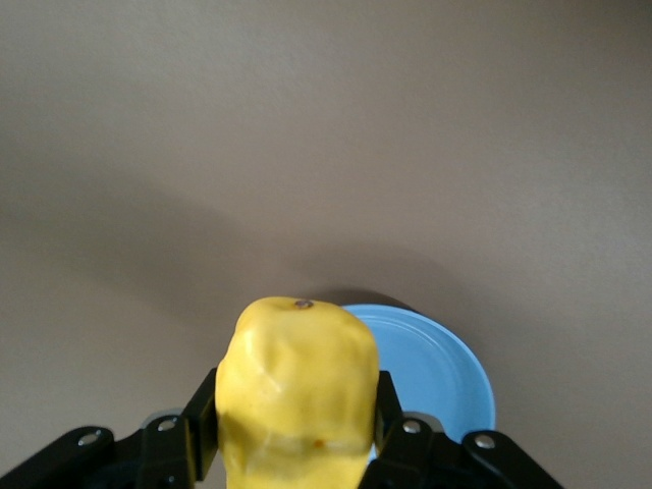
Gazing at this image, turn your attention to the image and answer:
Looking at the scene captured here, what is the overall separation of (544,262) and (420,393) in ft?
0.461

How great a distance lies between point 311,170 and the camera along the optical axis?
286mm

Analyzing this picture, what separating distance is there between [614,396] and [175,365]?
14.21 inches

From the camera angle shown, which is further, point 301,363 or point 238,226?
point 238,226

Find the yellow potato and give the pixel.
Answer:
(295, 398)

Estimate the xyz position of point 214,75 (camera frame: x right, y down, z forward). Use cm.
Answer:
(-8.0, -11.9, 27.4)

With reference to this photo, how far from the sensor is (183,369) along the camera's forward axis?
32.5 centimetres

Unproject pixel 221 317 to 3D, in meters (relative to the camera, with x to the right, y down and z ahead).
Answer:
(-0.085, 0.057, 0.314)

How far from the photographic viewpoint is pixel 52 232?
0.990ft

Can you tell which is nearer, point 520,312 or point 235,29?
point 235,29

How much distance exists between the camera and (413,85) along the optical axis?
271 millimetres

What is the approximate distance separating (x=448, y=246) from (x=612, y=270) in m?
0.127

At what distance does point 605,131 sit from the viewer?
275mm

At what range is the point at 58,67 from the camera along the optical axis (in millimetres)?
275

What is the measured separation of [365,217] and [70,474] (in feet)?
0.755

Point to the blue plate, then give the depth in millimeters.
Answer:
[439,368], 309 millimeters

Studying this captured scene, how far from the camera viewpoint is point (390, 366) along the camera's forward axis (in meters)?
0.312

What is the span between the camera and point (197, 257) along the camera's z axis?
0.303 meters

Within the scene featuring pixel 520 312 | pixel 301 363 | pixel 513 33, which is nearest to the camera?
pixel 301 363
